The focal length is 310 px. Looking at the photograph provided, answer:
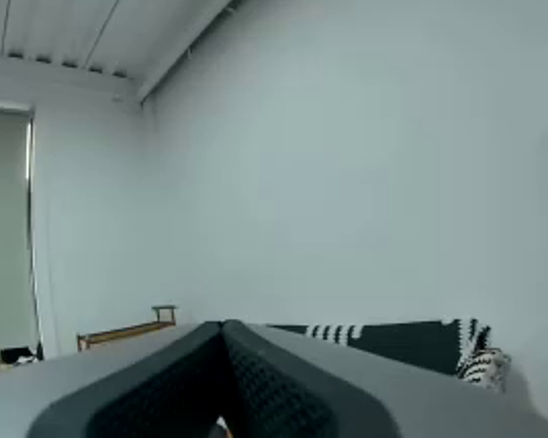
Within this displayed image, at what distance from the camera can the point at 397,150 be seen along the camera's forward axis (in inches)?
48.01

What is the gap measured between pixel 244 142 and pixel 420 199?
104.4 cm

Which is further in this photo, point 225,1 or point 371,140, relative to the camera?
point 225,1

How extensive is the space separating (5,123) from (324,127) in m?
2.434

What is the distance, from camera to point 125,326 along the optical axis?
2.160 meters

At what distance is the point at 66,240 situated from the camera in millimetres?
1961

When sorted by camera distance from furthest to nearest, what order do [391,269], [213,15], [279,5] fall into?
[213,15] → [279,5] → [391,269]

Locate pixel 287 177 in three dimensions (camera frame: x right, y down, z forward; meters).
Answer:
(0.071, -0.217, 1.606)

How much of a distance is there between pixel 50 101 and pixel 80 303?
164.9 centimetres

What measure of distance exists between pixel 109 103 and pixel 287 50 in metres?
1.784

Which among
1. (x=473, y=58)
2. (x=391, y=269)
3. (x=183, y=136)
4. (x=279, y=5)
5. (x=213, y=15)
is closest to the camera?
(x=473, y=58)

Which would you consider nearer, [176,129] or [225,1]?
[225,1]

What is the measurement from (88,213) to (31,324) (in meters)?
0.940

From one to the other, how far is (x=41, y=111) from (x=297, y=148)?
205.7 centimetres

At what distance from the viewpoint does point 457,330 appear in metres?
1.058

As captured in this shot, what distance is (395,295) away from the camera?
126.5 cm

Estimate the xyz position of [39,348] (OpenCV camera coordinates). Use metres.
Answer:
(-1.641, 0.997, 1.797)

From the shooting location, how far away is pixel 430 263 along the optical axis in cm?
116.6

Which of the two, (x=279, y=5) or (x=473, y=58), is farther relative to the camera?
(x=279, y=5)

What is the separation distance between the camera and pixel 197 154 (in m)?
2.120

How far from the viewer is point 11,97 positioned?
1.774 metres

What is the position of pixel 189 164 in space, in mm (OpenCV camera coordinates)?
(-627, -399, 2204)

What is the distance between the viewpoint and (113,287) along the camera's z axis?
7.074 ft
